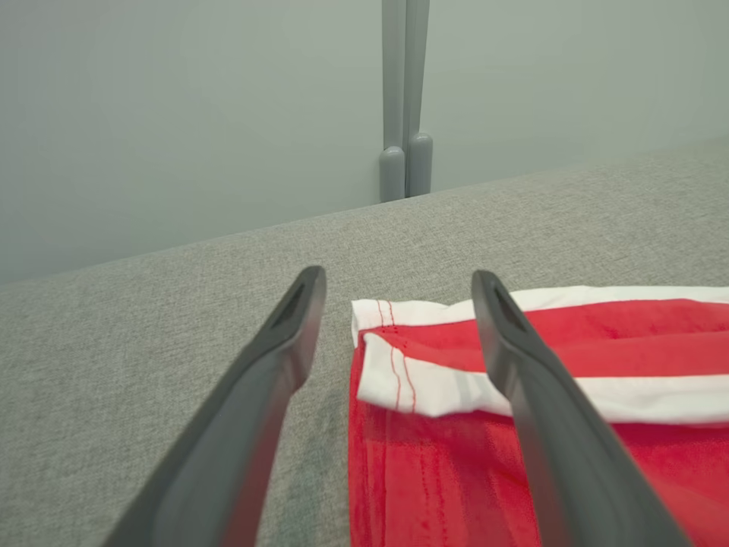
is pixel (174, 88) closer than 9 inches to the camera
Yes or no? no
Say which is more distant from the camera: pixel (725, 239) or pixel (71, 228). pixel (71, 228)
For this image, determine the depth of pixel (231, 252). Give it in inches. 9
